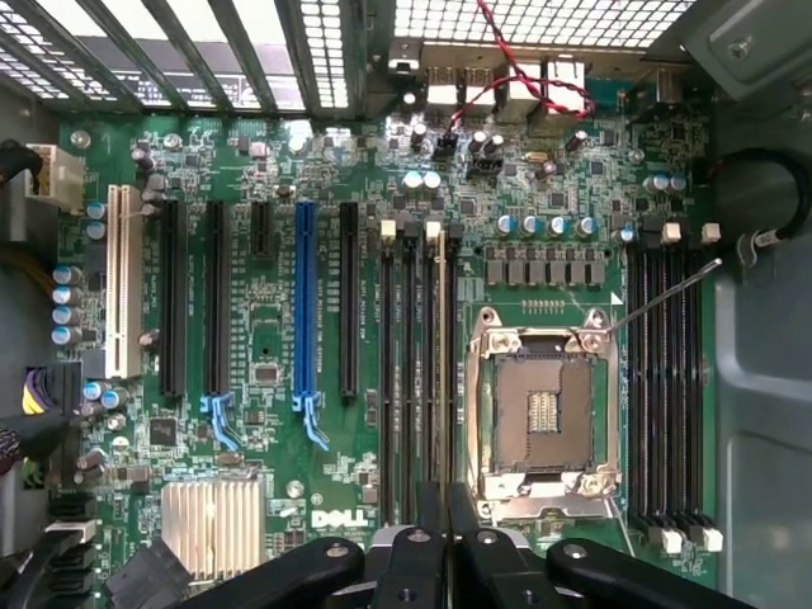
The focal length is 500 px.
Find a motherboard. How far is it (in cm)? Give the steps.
Location: (314, 317)
Edge pixels: (54, 337), (711, 334)
Span in the image = √((711 − 54)² + (337 − 334)²) = 657 px
Physical span ≈ 31.8 cm
Depth = focal length × physical span / span in the image = 500 × 31.8 / 657 = 24.2 cm
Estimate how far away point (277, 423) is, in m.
0.239
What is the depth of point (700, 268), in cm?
24.7
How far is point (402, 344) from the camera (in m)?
0.242
